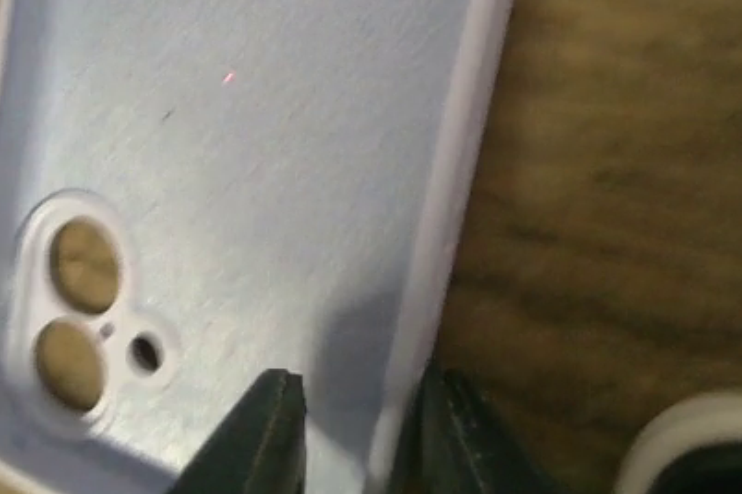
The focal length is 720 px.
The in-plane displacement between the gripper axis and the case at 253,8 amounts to 2cm left and 5cm up.
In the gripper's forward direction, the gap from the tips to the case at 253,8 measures 3cm.
